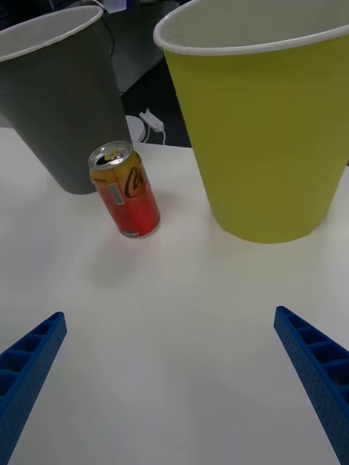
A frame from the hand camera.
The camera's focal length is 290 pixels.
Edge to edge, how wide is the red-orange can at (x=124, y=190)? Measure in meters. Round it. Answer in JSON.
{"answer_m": 0.06}
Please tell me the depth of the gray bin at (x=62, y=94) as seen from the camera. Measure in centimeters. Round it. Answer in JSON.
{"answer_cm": 37}
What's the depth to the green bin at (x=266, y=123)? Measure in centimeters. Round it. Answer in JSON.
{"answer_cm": 22}
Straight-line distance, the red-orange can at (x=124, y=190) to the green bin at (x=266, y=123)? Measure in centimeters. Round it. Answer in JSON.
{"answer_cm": 18}
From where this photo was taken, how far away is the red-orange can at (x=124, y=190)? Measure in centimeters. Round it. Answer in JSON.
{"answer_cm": 34}
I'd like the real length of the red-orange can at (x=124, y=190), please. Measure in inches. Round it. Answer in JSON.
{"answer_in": 5}
